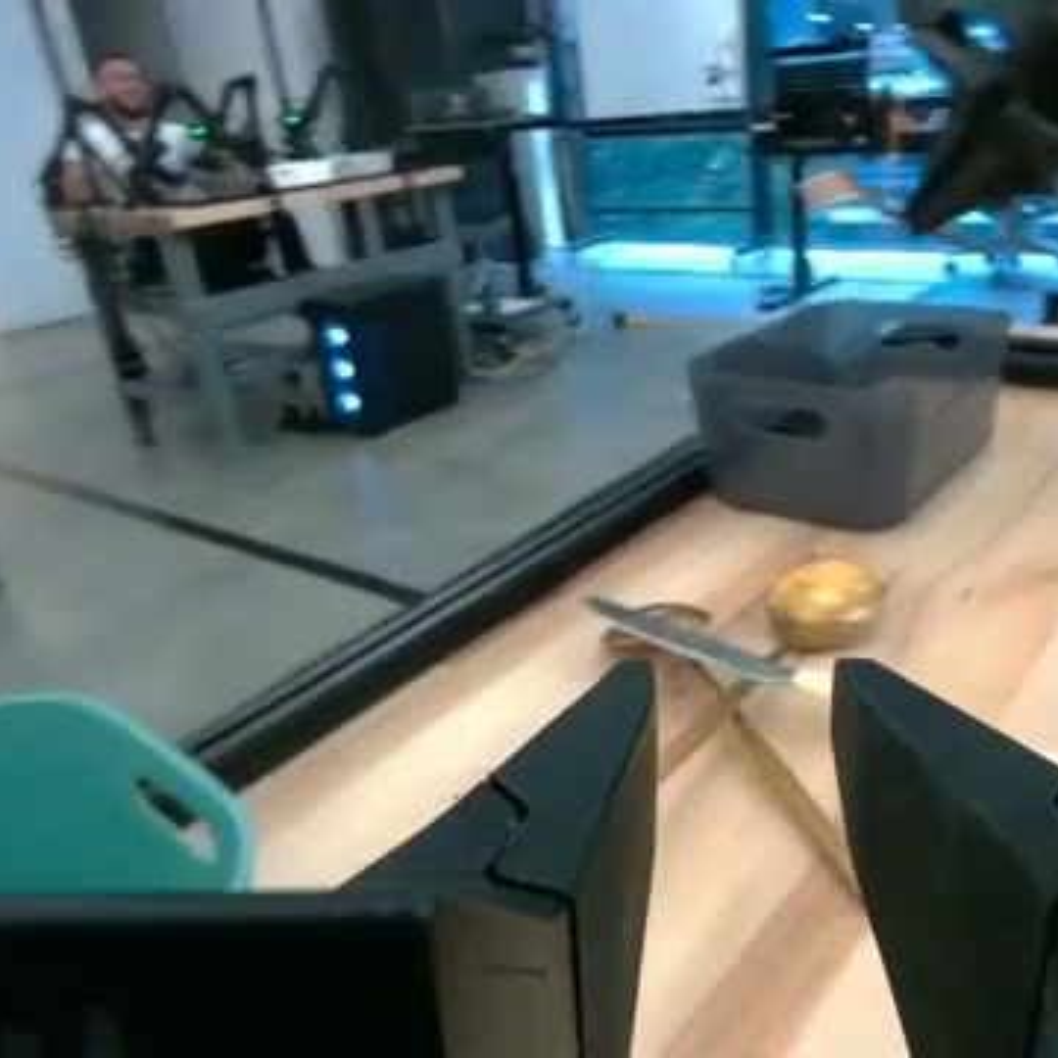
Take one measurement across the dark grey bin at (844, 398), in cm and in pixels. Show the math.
Physical size ≈ 18.9 cm
Opposite edges: (695, 405), (991, 424)
Apparent size = √((991 - 695)² + (424 - 405)²) = 297 px
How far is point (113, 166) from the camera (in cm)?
301.3
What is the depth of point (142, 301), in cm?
316.8
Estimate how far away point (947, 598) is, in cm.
45.0
